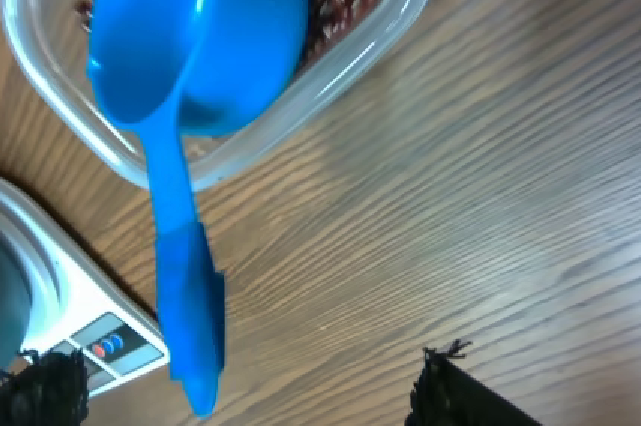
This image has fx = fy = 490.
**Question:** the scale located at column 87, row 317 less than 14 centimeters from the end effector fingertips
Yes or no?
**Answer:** no

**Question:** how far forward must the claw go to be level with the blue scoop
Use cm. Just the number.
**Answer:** 13.8

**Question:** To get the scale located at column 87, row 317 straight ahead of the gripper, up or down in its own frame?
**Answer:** down

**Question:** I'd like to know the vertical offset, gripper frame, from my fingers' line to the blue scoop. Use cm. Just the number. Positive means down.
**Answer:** -6.1

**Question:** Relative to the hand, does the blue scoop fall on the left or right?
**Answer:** left

